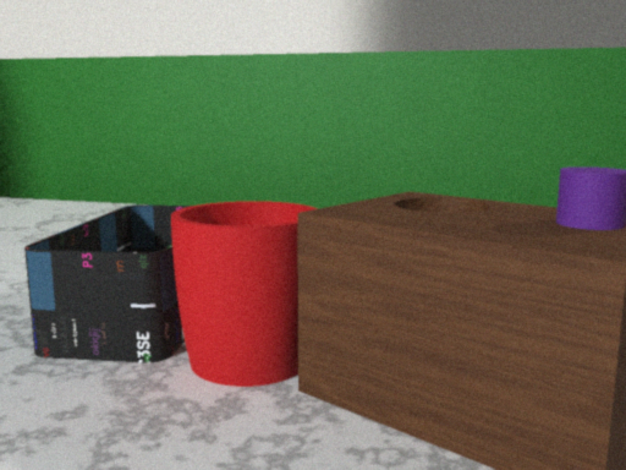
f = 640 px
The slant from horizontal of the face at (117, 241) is 90°.
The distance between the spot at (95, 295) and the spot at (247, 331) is 7.9 centimeters.
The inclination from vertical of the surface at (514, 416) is 0°.
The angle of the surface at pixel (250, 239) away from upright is 0°.
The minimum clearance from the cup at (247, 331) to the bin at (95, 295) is 0.5 centimeters.
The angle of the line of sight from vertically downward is 78°.
